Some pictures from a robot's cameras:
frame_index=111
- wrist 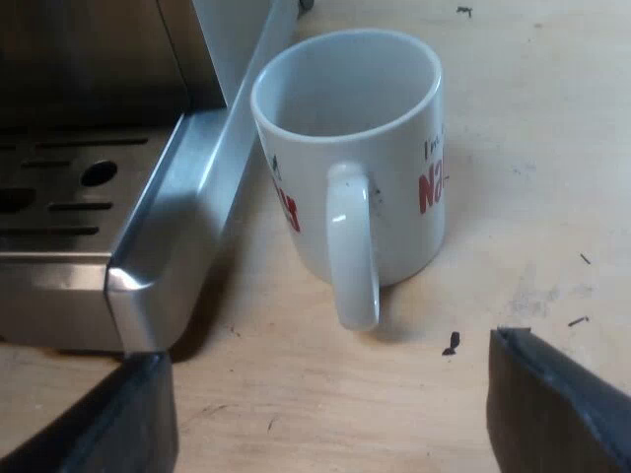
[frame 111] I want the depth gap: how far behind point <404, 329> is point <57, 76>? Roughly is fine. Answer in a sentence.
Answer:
Compared with point <404, 329>, point <57, 76> is farther from the lens by 54 millimeters.
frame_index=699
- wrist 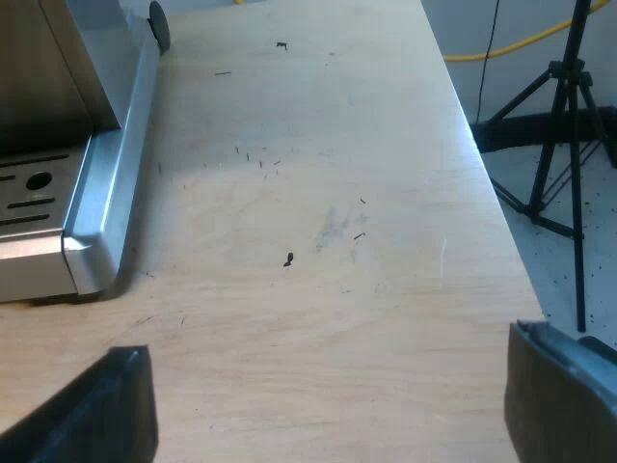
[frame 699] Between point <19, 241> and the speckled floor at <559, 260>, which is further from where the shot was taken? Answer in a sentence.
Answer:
In terms of distance to the camera, between the speckled floor at <559, 260> and point <19, 241> the larger belongs to the speckled floor at <559, 260>.
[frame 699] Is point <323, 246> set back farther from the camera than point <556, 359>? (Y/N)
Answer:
Y
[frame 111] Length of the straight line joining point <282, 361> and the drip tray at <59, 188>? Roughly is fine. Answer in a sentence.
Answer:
distance from point <282, 361> to the drip tray at <59, 188> is roughly 139 millimeters
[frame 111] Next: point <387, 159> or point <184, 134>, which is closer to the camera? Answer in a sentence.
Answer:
Depth-wise, of point <387, 159> and point <184, 134>, the nearer is point <387, 159>.
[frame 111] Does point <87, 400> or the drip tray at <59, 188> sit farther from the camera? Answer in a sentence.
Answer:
Checking point <87, 400> against the drip tray at <59, 188>, the farther from the camera turns out to be the drip tray at <59, 188>.
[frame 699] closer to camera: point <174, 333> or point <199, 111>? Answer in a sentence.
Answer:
For point <174, 333> versus point <199, 111>, closer to the camera is point <174, 333>.
